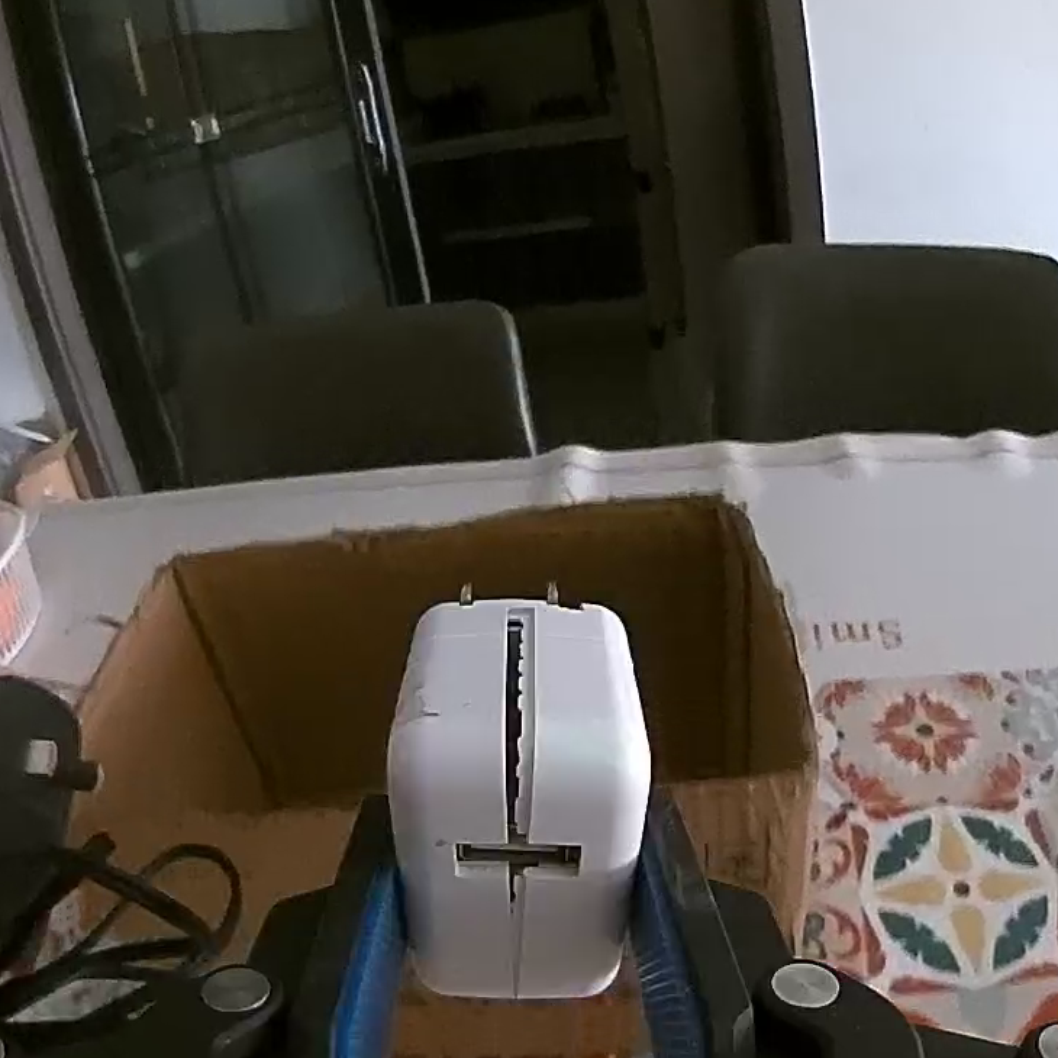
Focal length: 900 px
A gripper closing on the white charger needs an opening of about 1.1 in.
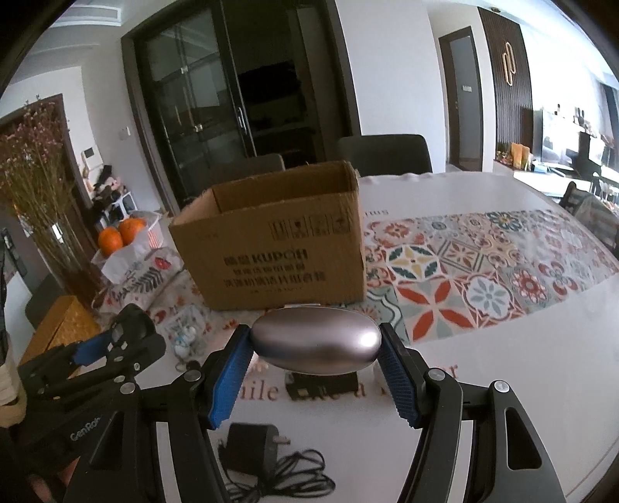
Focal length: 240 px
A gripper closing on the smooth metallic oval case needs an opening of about 1.2 in.
